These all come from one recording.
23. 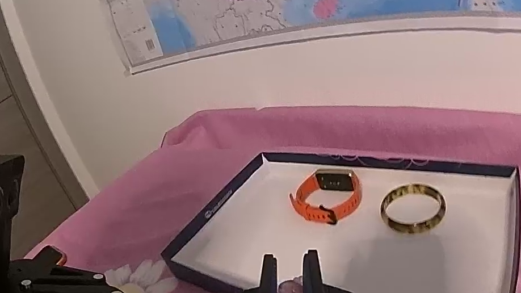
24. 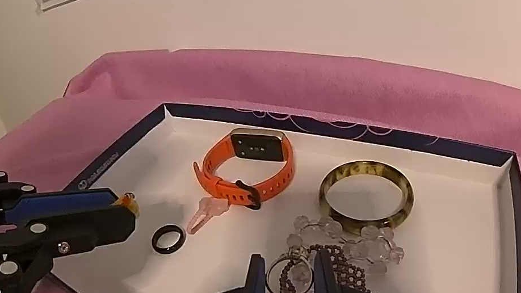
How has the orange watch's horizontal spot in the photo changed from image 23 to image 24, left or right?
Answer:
Left
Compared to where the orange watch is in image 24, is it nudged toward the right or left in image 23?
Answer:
Right
